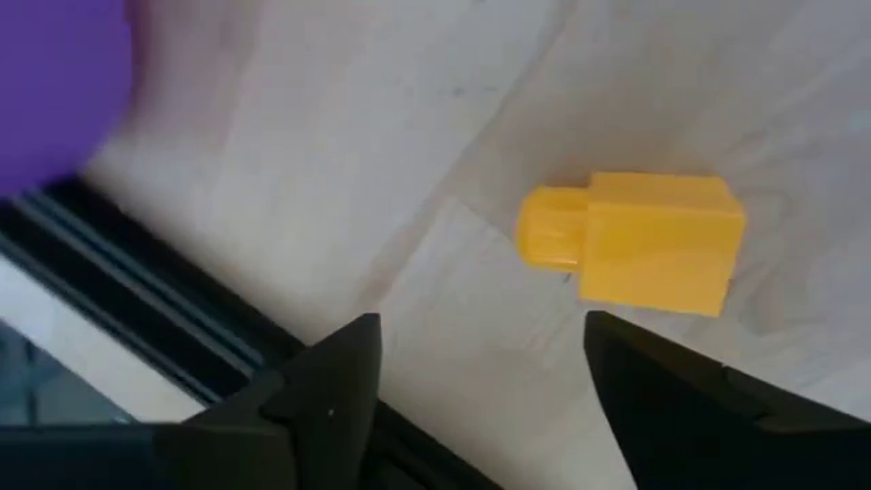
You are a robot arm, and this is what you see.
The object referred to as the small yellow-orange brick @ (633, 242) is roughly 6.0 centimetres long.
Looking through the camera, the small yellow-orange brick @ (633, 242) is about 12.0 centimetres away.
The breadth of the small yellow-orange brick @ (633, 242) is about 4.2 centimetres.
